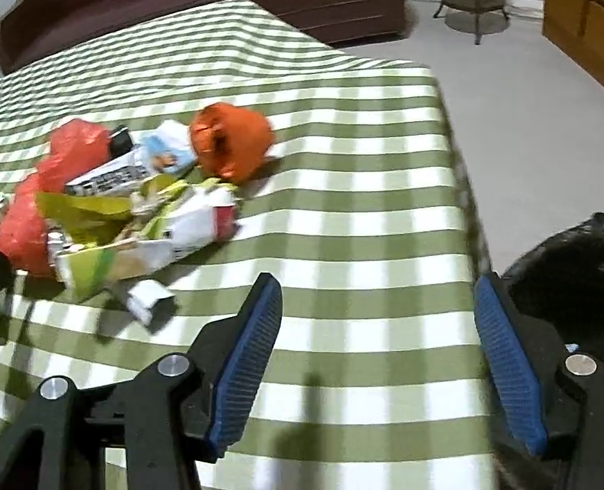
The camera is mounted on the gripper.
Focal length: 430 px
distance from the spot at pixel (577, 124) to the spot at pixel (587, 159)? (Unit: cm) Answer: Just about 17.1 centimetres.
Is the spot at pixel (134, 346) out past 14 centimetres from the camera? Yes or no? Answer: Yes.
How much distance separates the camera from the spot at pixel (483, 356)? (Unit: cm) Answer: I'd say 14.3 centimetres.
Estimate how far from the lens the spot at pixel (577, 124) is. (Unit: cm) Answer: About 104.9 centimetres from the camera.
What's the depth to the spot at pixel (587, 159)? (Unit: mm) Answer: It's roughly 954 millimetres from the lens.
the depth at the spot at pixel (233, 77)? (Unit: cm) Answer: Estimated at 36.0 centimetres.
